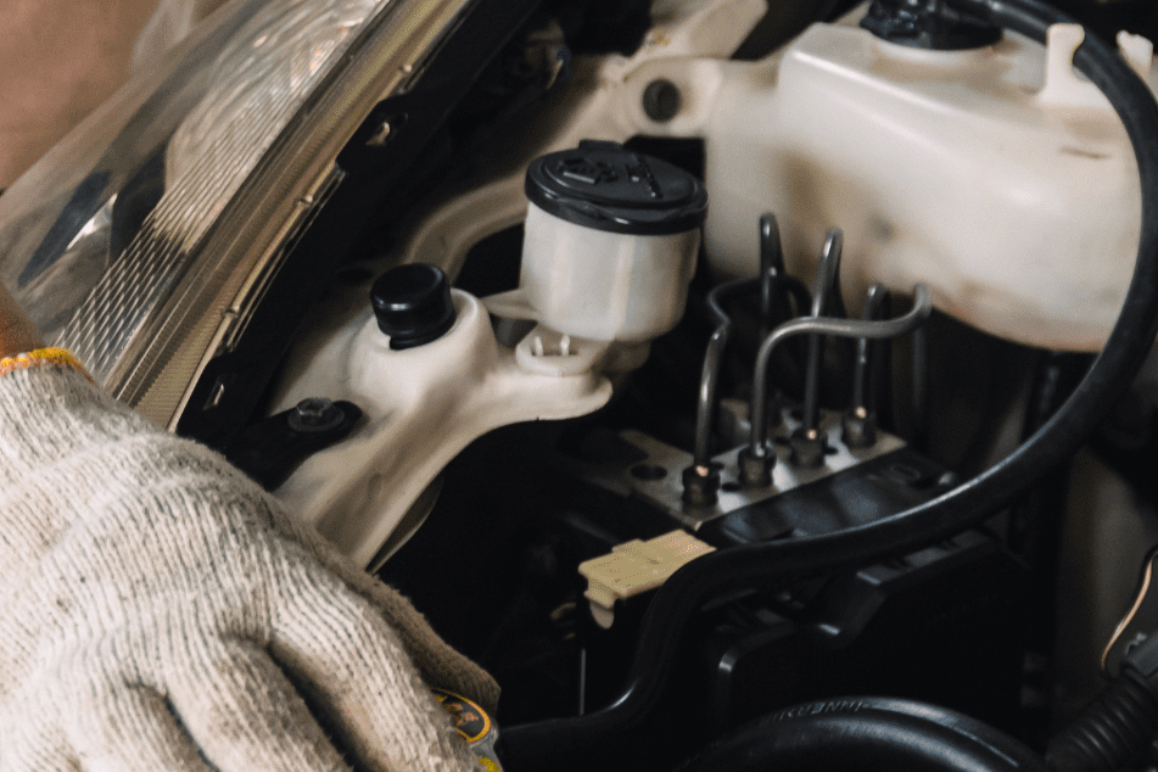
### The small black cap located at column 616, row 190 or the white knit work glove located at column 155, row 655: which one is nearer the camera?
white knit work glove

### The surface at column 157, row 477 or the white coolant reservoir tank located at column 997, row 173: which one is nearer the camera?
surface at column 157, row 477

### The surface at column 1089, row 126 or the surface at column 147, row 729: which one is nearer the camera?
surface at column 147, row 729

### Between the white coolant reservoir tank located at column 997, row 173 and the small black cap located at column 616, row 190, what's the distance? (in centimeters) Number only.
12.5

